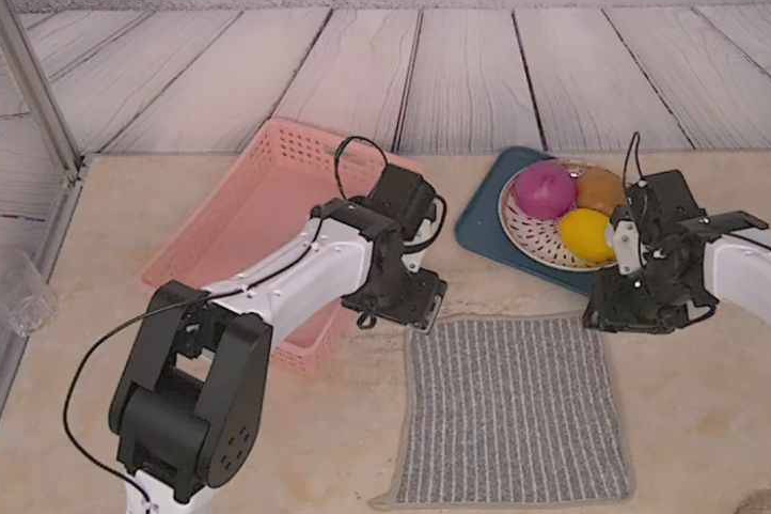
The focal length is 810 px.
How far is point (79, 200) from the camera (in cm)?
120.2
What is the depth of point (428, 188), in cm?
84.9
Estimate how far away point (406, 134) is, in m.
1.247
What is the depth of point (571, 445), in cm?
92.9
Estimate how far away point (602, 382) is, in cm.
98.2
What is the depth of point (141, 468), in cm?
58.9
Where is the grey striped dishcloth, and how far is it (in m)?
(515, 409), 0.960 m
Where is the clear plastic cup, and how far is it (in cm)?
(8, 283), 104.4 cm
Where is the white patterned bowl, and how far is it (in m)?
(539, 240), 1.119 m
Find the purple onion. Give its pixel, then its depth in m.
(545, 190), 1.108 m
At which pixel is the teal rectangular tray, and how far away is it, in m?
(481, 227), 1.143 m
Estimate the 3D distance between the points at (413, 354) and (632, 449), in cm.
28.1
